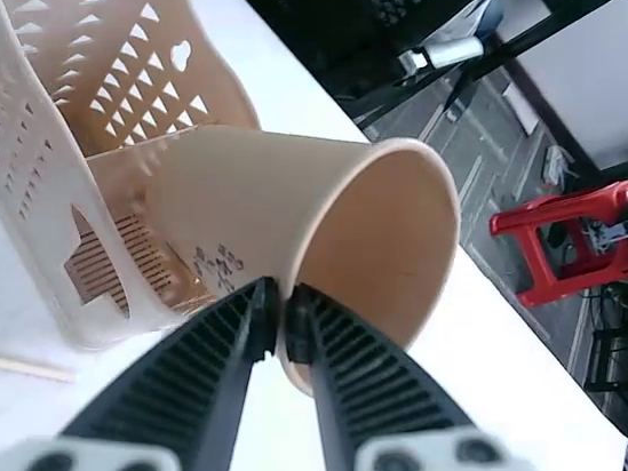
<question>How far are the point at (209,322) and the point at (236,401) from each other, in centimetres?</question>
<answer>1.8</answer>
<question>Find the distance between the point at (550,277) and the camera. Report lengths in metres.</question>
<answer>1.548</answer>
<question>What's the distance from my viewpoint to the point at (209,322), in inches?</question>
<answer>4.4</answer>
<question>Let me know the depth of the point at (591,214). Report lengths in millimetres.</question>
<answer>1360</answer>
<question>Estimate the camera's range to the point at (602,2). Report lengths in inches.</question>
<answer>52.0</answer>
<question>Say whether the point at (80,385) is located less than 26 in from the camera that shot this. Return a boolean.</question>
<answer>True</answer>
